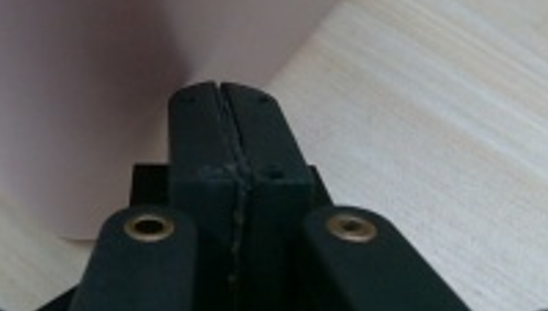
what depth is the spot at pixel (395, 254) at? The camera is separated from the spot at pixel (395, 254) by 7.2 cm.
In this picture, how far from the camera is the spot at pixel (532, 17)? The photo places the spot at pixel (532, 17) at a depth of 20.8 cm.
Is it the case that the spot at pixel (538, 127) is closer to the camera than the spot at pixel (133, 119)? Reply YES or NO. NO
